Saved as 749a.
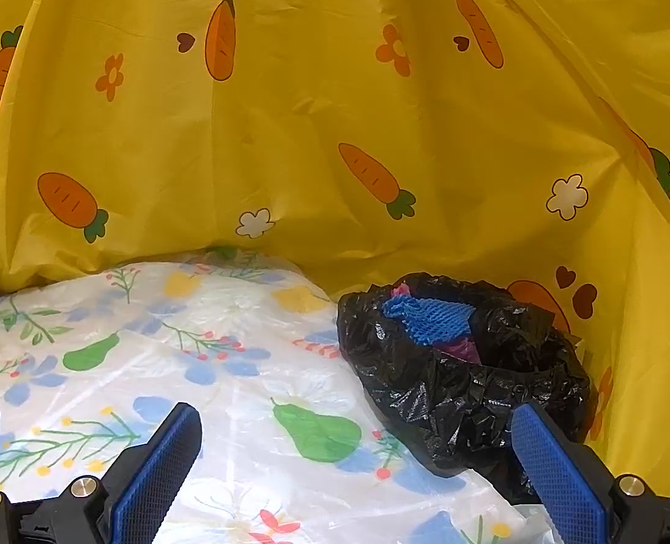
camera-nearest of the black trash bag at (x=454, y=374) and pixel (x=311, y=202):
black trash bag at (x=454, y=374)
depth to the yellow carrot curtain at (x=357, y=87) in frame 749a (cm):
54.6
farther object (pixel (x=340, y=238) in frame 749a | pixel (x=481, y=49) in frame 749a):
pixel (x=340, y=238) in frame 749a
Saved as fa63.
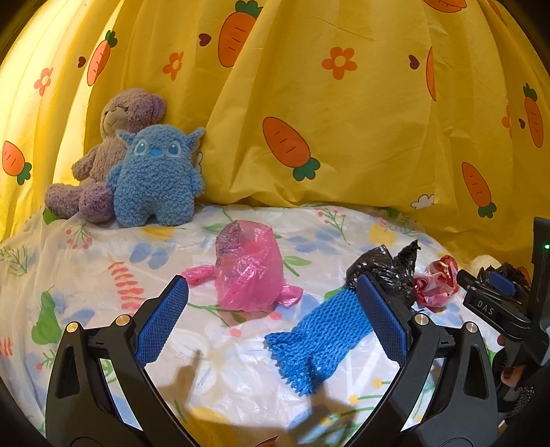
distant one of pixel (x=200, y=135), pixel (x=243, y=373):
pixel (x=200, y=135)
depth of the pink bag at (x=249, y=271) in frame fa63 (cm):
18.8
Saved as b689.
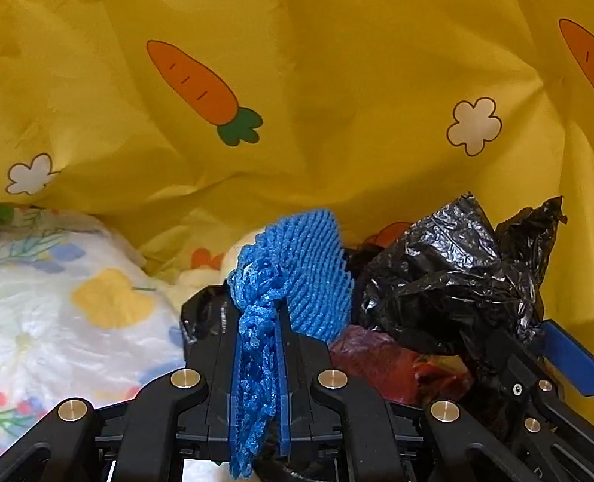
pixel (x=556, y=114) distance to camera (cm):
31.5
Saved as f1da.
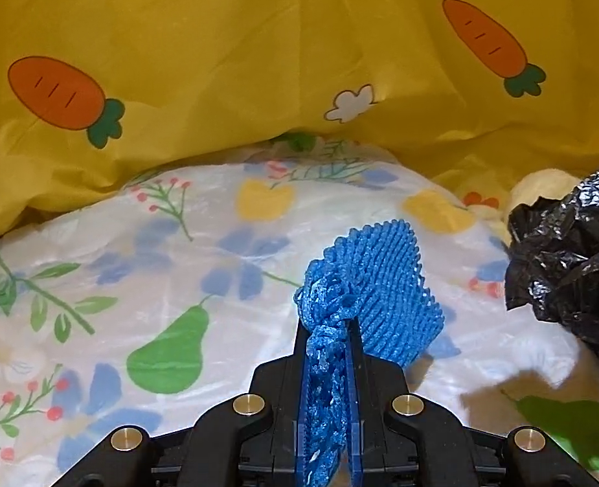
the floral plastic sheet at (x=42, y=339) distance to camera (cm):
28.3
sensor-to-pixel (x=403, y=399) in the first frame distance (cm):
32.6
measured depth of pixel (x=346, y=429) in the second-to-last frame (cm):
6.8
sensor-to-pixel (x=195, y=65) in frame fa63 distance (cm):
32.3
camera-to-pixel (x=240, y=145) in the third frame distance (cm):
43.3
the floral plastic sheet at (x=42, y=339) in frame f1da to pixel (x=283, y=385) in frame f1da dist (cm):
30.0
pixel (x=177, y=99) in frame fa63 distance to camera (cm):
38.1
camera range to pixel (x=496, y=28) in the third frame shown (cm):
29.7
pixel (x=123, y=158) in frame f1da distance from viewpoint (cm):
44.3
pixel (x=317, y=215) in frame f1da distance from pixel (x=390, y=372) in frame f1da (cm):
31.0
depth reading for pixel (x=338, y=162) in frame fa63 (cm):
42.5
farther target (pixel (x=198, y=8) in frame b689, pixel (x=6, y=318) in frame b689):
pixel (x=198, y=8) in frame b689
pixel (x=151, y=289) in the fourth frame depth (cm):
33.5
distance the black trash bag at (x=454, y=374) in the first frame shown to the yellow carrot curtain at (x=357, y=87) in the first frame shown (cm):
45.5
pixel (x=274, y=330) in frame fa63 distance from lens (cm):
20.2
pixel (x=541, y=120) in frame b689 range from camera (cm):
32.9
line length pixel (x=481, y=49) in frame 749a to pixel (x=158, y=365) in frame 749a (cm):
64.8
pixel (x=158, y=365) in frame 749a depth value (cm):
37.0
